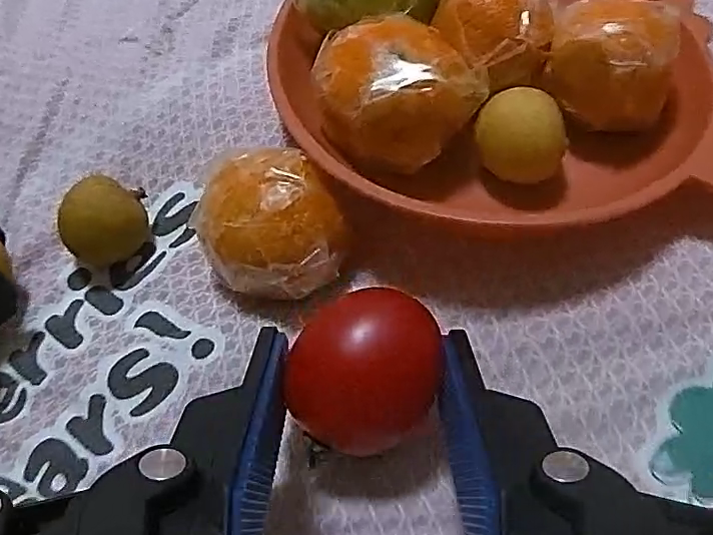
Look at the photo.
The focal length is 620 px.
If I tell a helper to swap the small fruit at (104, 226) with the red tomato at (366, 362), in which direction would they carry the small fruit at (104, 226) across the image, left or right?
right

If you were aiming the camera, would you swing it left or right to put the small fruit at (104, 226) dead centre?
left

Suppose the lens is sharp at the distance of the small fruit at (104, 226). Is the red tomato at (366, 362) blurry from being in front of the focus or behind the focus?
in front of the focus

